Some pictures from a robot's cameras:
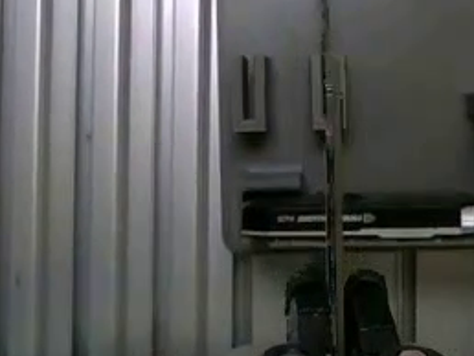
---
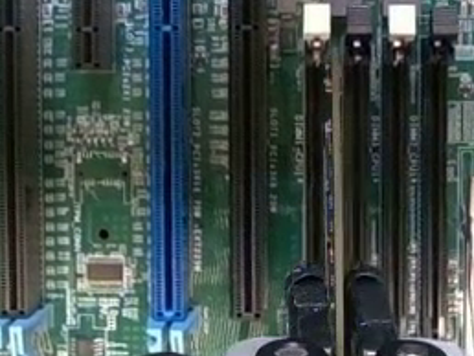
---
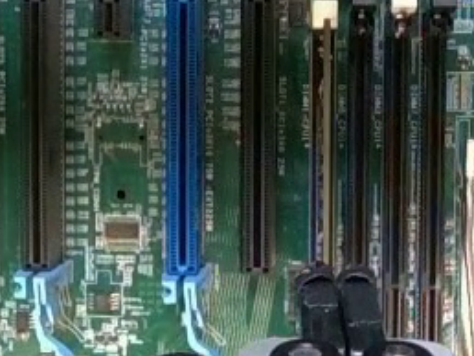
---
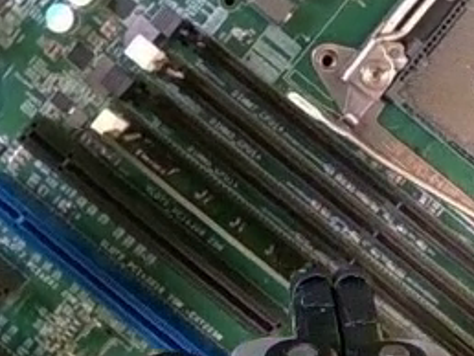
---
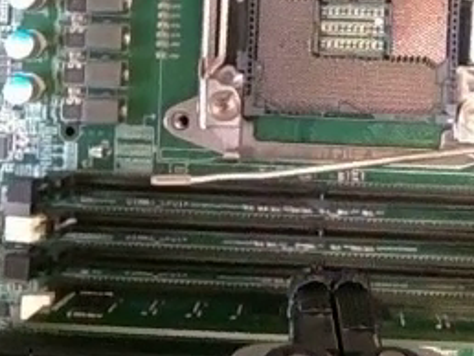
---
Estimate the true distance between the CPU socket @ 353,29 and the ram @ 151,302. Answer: 9.3 cm
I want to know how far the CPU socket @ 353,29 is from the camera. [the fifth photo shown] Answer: 19.8 cm
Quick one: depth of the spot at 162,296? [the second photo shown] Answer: 19.1 cm
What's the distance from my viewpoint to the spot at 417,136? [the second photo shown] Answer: 18.7 cm
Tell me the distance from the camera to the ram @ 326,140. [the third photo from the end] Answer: 20.1 cm
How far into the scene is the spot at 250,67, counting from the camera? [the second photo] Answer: 18.5 cm
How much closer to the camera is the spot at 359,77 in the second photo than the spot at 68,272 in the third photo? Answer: 3.1 cm
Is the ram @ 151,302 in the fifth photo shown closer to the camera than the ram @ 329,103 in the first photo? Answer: yes
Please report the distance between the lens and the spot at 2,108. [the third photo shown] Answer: 21.1 cm
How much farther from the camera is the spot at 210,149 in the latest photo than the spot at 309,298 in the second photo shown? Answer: 5.8 cm
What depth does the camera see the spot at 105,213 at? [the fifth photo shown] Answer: 20.8 cm
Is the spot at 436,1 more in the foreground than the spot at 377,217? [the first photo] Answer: no
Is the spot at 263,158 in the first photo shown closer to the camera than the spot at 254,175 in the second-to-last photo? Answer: no
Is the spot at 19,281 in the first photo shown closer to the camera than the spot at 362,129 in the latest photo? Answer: no
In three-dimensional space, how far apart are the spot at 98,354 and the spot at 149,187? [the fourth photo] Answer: 5.1 cm
